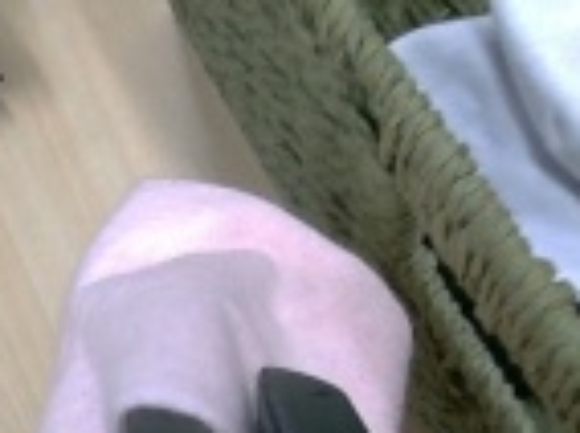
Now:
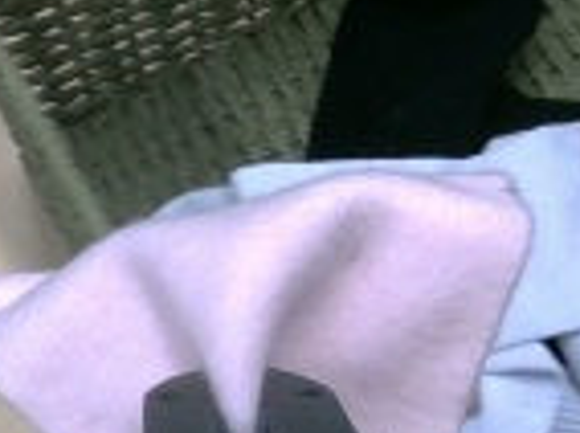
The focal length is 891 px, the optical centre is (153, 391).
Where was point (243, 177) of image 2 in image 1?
[508, 0]
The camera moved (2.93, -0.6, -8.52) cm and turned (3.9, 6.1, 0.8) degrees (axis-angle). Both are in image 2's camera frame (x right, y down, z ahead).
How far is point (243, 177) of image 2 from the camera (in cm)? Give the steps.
In image 1: (508, 0)
Lens distortion: small
With the camera's turn undone = (508, 0) rotated by (-3.9, -6.1, -0.8) degrees = (390, 78)
Parallax in x = 390 - 243 = 147 px
Pixels from centre = 390 - 153 = 237 px
Depth = (focal length × move right - pixels from centre × move ahead) / parallax = (891 × 2.93 - 237 × (-8.52)) / 147 = (2610.63 - (-2019.24)) / 147 = 4629.87 / 147 = 31.5 cm
